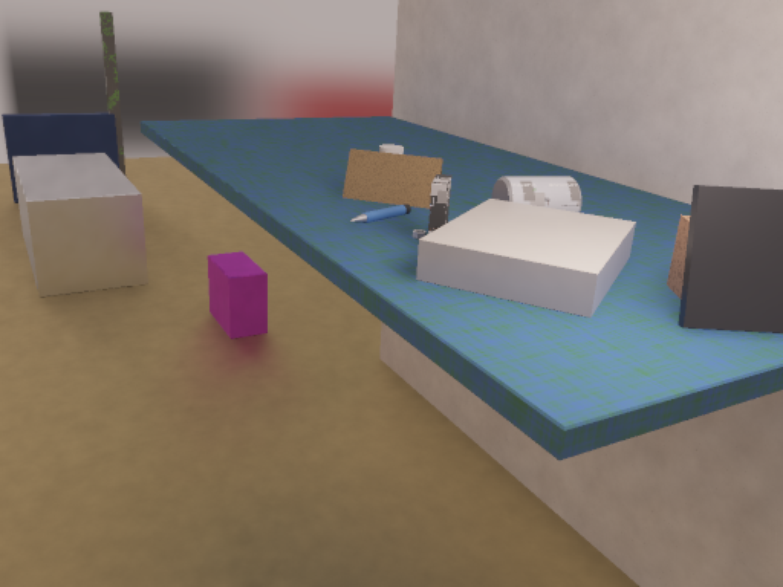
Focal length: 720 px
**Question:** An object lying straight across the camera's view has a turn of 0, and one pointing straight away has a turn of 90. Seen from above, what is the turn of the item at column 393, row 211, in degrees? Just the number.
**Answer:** 46

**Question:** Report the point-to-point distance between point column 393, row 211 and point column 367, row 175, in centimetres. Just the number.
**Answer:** 12.5

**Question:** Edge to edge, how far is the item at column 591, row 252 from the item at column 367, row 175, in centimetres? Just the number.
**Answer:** 13.1

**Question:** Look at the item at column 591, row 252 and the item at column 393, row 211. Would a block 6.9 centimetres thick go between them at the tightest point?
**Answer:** yes

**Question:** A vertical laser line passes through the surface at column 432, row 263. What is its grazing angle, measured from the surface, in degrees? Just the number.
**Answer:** 0

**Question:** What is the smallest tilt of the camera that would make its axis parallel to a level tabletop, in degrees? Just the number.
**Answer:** 21

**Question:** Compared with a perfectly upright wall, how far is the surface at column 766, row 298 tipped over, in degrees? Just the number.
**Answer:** 14

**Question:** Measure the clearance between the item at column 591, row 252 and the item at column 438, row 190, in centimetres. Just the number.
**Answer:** 2.1

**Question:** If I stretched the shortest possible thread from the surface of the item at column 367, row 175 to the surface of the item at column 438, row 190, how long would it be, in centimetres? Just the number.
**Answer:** 14.0

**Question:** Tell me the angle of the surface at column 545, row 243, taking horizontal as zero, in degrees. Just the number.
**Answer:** 0

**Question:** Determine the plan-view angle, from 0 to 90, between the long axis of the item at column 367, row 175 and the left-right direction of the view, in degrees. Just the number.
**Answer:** 17

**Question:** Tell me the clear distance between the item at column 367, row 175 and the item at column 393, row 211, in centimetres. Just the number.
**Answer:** 4.2

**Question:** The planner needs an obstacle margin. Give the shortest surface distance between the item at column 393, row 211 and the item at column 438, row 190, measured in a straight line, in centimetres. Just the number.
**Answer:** 8.8

